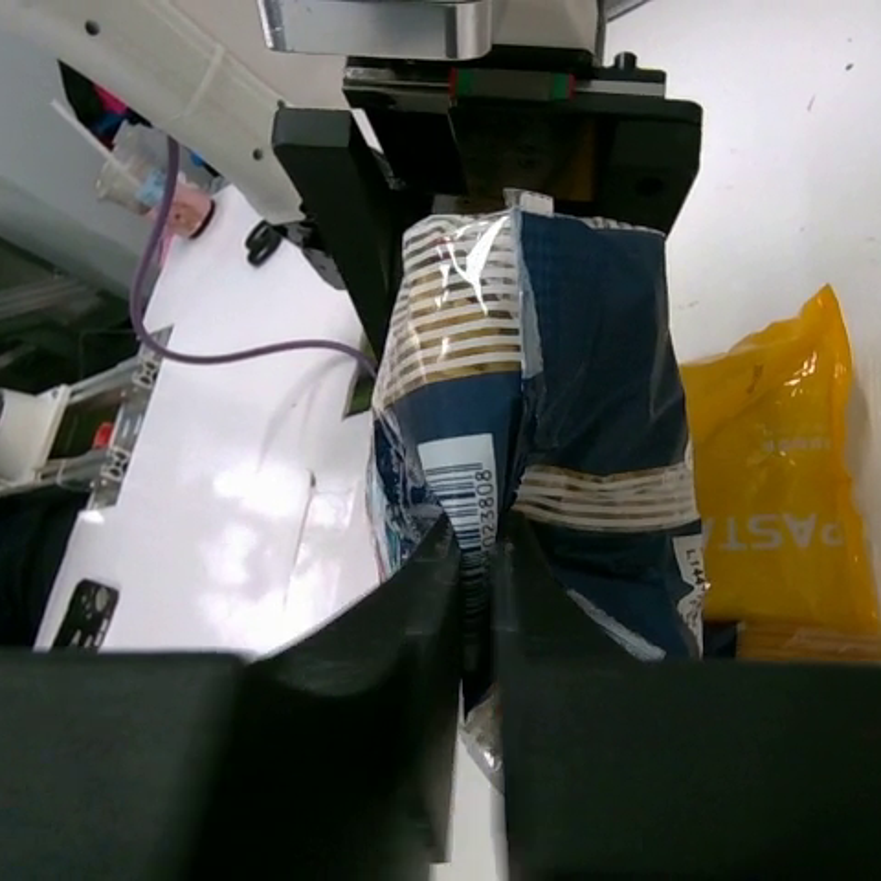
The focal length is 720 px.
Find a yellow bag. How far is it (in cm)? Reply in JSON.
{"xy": [766, 402], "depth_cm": 33.9}
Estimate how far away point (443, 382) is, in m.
0.12
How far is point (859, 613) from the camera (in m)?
0.32
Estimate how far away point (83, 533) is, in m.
0.84
